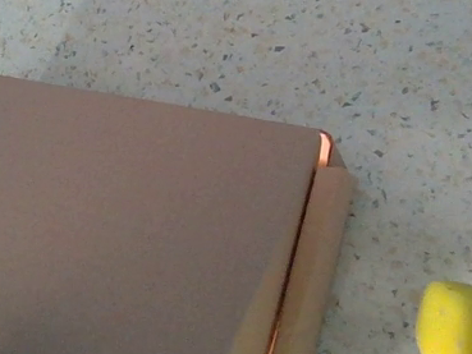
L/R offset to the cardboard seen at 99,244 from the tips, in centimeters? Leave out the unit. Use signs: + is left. 1.8
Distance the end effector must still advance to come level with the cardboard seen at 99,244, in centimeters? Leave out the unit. 3.3
